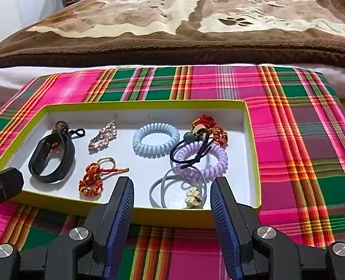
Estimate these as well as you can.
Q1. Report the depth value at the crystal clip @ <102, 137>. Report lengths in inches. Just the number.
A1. 12.1

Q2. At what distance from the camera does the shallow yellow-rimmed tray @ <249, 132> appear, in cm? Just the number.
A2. 25.6

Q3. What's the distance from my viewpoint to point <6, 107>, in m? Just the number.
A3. 0.403

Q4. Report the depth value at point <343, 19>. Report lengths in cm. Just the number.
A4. 86.9

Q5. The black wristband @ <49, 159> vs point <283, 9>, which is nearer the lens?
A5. black wristband @ <49, 159>

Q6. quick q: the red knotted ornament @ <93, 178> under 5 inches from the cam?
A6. No

